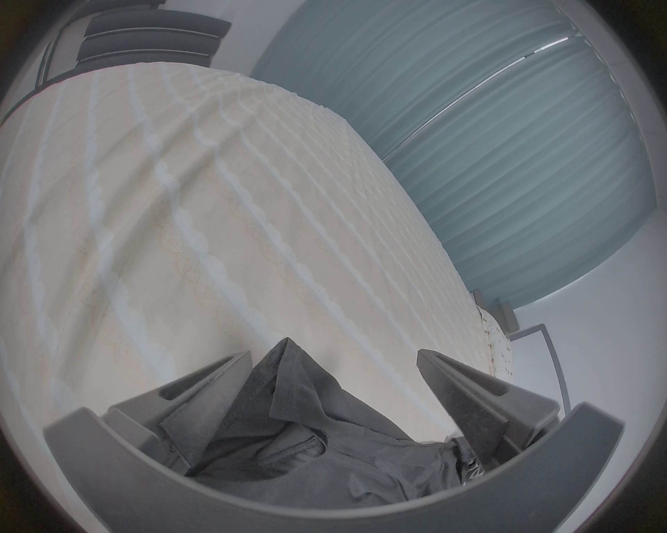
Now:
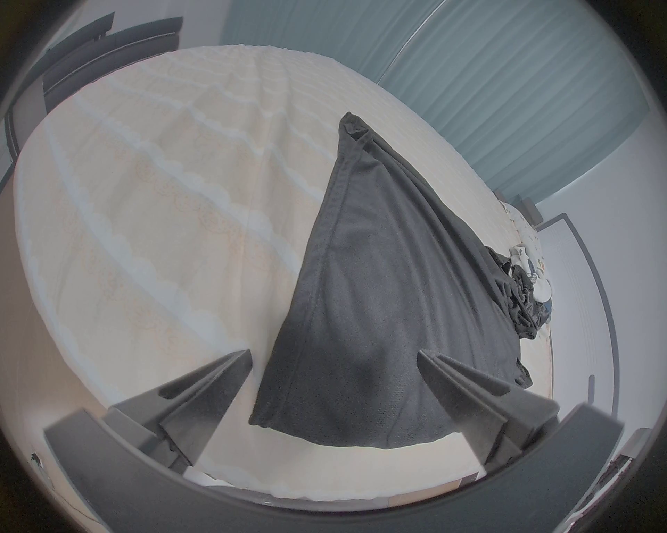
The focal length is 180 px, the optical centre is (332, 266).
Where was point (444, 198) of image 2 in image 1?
[399, 379]
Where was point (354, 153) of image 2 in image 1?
hidden
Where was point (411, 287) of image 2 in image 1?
out of view
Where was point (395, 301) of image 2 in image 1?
out of view
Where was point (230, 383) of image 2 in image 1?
on the gripper
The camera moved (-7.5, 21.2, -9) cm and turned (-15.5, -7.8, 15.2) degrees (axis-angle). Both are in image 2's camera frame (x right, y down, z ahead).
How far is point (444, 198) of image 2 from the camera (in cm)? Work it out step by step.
Match in image 1: (399, 379)
Lens distortion: too large to triangulate
Estimated depth ≈ 33.3 cm
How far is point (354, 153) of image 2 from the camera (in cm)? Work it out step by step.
Match in image 1: hidden, so can't triangulate
Estimated depth ≈ 21.2 cm
